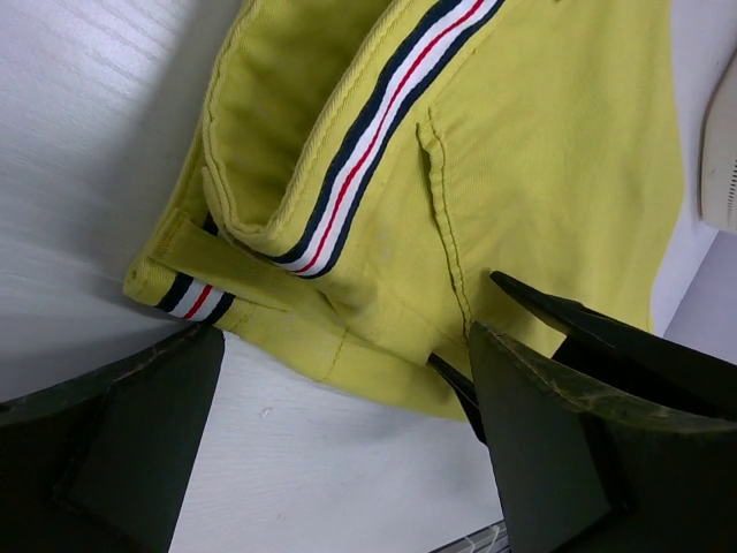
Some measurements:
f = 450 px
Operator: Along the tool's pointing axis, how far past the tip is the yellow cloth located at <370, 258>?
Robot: Roughly 2.2 cm ahead of the tips.
